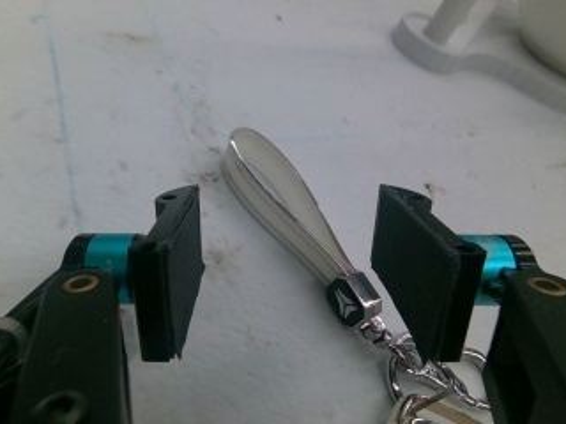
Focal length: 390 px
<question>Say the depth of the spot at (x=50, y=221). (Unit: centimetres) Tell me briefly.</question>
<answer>12.8 cm, roughly.</answer>
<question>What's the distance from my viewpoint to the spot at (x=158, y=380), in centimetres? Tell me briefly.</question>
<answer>Somewhere near 11.2 cm.</answer>
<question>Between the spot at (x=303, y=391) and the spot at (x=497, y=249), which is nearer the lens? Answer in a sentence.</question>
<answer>It's the spot at (x=497, y=249).</answer>
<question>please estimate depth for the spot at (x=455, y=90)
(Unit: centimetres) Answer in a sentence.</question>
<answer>It's 28.8 cm away.</answer>
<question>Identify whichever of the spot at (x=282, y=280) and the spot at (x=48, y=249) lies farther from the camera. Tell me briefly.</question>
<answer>Looks like the spot at (x=282, y=280).</answer>
